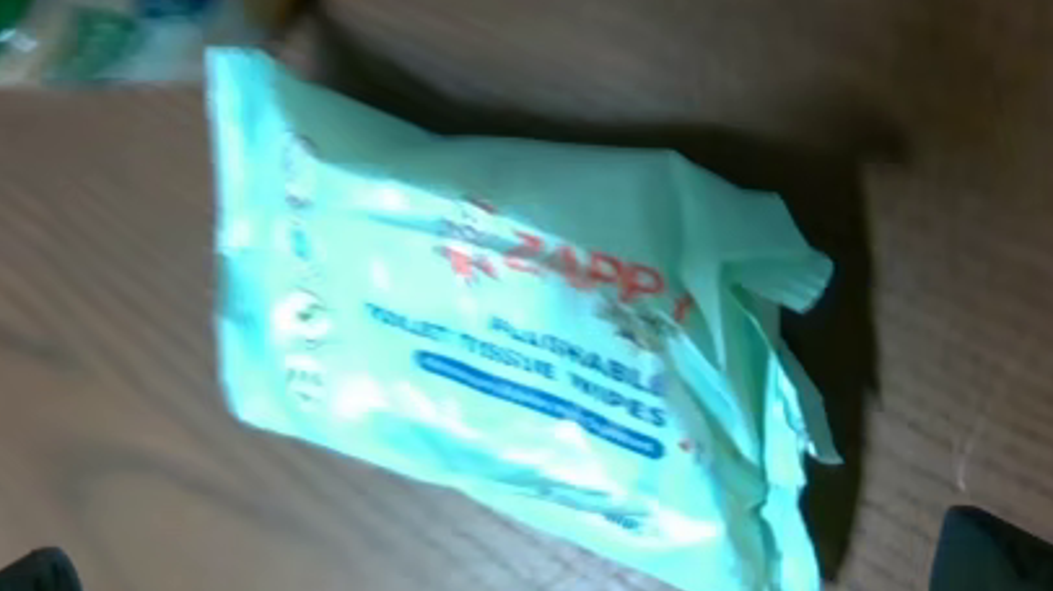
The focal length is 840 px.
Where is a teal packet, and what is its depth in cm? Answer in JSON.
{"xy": [501, 301], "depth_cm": 14.0}
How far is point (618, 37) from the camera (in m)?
0.148
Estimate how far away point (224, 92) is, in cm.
16.7
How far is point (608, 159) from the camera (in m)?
0.138
